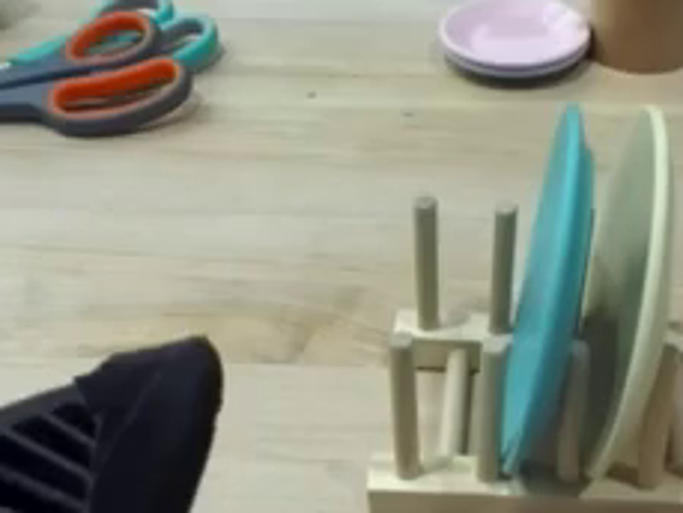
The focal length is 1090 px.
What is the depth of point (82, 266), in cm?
45.1
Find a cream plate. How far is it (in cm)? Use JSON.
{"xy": [630, 293], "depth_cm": 29.6}
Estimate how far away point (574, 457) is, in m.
0.34
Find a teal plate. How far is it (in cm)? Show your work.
Pixel: (544, 293)
Endpoints: (518, 474), (584, 122)
Apparent size = √((584 - 518)² + (474 - 122)²) = 358 px
Physical size ≈ 10.1 cm
Distance from the camera = focal length · physical size / apparent size = 1090 · 10.1 / 358 = 30.8 cm
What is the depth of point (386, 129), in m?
0.53
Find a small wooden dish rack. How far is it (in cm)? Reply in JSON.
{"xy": [490, 493], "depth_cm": 33.9}
